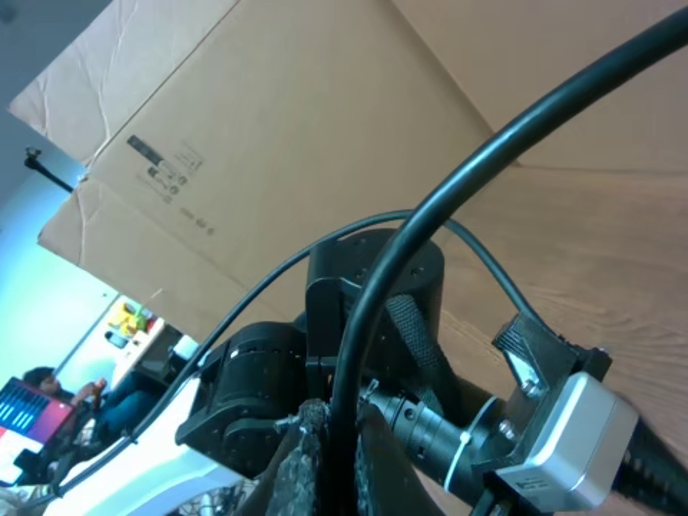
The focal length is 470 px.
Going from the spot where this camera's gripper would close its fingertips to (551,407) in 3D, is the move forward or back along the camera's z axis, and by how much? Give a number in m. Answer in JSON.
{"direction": "forward", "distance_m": 0.077}

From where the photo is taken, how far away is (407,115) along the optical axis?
1.018m

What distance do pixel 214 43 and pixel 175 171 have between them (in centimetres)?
25.2

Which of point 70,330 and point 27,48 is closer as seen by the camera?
point 27,48

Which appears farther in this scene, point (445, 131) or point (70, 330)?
point (70, 330)

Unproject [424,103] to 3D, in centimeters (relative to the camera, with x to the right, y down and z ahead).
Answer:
(18.1, -34.2, 102.6)

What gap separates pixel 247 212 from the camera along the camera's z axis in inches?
37.24

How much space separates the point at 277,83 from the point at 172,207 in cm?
31.8

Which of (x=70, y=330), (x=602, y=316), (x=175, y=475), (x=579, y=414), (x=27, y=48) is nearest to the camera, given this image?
(x=579, y=414)

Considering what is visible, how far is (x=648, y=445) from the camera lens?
21.3cm

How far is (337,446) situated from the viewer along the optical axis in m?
0.081

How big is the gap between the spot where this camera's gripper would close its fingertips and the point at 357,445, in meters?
0.016

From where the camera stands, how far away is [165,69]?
858mm

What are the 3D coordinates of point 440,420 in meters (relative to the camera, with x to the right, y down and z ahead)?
(0.051, 0.086, 0.245)

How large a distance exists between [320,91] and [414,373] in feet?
2.683

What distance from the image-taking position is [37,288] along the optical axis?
3.598 m

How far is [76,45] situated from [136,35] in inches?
3.96

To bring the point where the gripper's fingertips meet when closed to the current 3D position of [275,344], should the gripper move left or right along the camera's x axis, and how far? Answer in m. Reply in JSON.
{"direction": "left", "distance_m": 0.044}

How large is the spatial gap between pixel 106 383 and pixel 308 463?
13.579 ft

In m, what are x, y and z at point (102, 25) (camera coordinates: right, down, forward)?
(-0.423, -0.409, 0.815)

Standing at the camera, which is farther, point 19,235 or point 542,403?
point 19,235

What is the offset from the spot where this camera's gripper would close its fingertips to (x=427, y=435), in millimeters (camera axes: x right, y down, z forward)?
(43, 59, 150)

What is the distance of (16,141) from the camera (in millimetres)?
3405

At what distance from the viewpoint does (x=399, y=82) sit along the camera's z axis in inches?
39.25

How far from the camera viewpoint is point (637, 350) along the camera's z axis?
597mm

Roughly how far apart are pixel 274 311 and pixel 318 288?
0.787m

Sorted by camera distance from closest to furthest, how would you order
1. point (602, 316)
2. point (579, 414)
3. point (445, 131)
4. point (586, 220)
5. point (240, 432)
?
point (579, 414) → point (240, 432) → point (602, 316) → point (586, 220) → point (445, 131)
